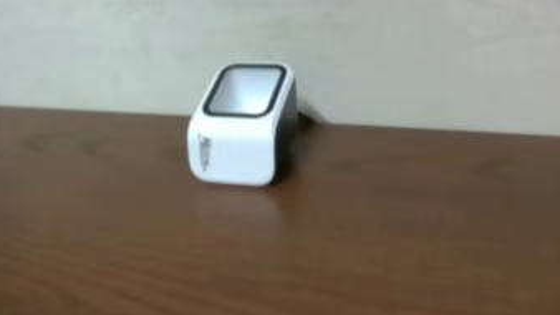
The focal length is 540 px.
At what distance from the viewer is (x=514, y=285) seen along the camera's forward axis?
0.358 meters

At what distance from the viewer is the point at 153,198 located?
513 millimetres

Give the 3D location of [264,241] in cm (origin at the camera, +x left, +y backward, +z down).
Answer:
(1.2, -43.4, 6.8)

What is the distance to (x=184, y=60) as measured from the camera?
0.667 m

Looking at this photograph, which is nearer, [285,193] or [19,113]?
[285,193]

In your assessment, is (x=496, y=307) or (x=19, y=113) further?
(x=19, y=113)

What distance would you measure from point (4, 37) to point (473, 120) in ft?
2.017

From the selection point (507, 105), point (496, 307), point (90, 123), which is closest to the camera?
point (496, 307)

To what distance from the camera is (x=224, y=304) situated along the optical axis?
36.9cm

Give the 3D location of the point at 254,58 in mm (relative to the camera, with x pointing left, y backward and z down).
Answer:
(29, -635, -114)

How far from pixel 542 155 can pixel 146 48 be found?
18.52 inches

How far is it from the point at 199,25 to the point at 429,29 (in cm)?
26.3

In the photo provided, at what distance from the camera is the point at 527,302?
1.121 feet

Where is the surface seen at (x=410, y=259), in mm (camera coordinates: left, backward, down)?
(-98, -395, 76)

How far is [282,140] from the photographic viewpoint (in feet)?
1.731

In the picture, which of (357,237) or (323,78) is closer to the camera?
(357,237)

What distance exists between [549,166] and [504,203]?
0.086 m

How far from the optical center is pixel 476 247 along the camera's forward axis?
0.400 meters

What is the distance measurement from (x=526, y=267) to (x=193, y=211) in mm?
280

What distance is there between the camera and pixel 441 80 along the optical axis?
57.1 centimetres

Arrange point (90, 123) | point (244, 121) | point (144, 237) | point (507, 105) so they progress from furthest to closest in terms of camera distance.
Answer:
1. point (90, 123)
2. point (507, 105)
3. point (244, 121)
4. point (144, 237)

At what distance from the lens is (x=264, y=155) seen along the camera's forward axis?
0.495m

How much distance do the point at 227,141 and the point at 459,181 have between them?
217mm
